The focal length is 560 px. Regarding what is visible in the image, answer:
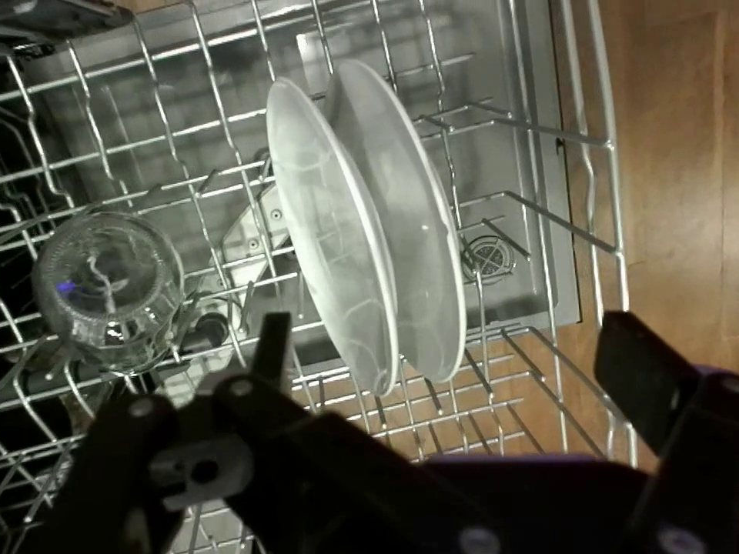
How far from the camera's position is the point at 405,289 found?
294mm

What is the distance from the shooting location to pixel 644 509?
0.077m

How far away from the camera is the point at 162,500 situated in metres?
0.107

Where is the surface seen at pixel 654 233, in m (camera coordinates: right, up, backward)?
(0.540, 0.083, -1.099)

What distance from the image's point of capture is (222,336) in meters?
0.454

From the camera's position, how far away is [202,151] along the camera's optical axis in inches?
17.49

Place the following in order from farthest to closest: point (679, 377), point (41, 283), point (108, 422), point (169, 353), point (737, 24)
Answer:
point (737, 24) > point (169, 353) > point (41, 283) > point (679, 377) > point (108, 422)

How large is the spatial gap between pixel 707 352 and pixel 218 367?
3.592 feet

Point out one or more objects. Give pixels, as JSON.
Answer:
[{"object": "glass", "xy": [108, 288]}]

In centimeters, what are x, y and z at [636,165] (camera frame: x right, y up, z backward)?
(48.2, 20.3, -104.8)

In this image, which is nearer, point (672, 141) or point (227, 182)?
point (227, 182)

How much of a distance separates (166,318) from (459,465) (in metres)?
0.260

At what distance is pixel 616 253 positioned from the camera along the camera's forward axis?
30.9 cm

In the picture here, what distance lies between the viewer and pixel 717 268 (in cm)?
113.9

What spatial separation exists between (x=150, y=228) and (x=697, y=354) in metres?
1.217

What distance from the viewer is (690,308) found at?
1166 mm

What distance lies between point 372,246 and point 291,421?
17.0cm

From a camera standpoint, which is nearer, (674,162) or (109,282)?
(109,282)
